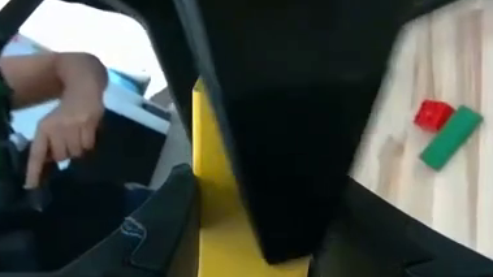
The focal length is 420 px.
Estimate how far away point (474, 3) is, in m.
0.530
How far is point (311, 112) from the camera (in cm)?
6.6
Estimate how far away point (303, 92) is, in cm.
6.4
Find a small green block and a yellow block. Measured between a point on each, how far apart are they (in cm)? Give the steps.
Small green block: at (446, 143), depth ~ 45.7 cm
Yellow block: at (238, 276), depth ~ 10.8 cm
Difference in the image plane ~ 23.9 cm
Depth difference = 45.7 - 10.8 = 34.9 cm
Straight-line distance = sqrt(difference in the image plane**2 + depth difference**2) = sqrt(23.9**2 + 34.9**2) = 42.3 cm
